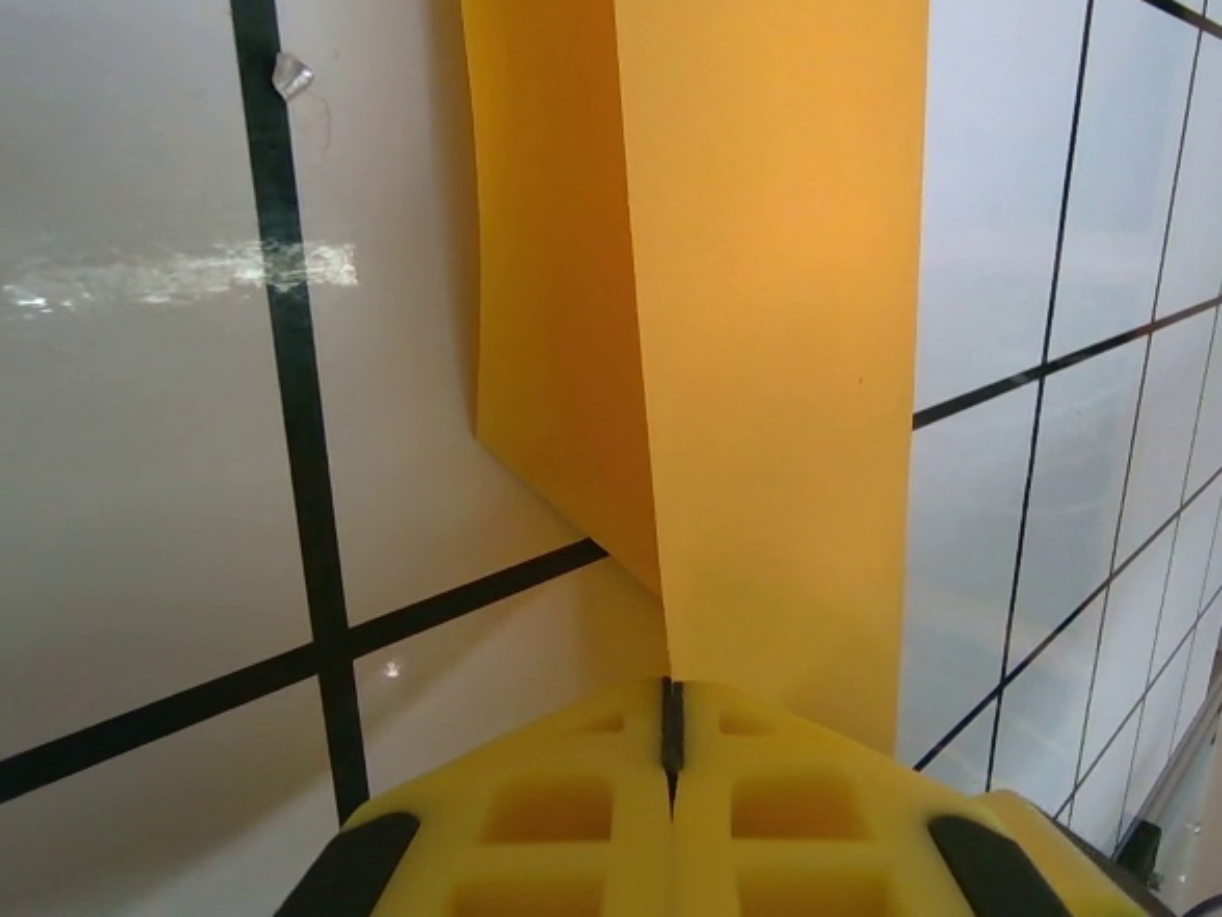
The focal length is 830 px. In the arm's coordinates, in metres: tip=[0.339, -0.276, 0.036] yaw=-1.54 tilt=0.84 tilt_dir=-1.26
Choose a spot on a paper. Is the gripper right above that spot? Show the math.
Paper: pixel (767, 294)
Going straight down, the gripper lands at: (532, 642)
Offset right in the image ≈ 0.026 m
Offset up in the image ≈ 0.046 m
Image right, in the arm's axes = (cos(yaw), sin(yaw)) = (cos(-1.54), sin(-1.54)) = (0.031, -1.000)
Image up, in the arm's axes = (-sin(yaw), cos(yaw)) = (1.000, 0.031)
Move = offset right × image right + offset up × image up = 0.026 × (0.031, -1.000) + 0.046 × (1.000, 0.031) = (0.047, -0.025) m
Goal = tip + move = (0.339, -0.276) + (0.047, -0.025) = (0.386, -0.301) m
Distance to move = √(0.047² + (-0.025)²) = 0.053 m
Lined up (within 0.02 m)? 0.053 ≥ 0.02, so no
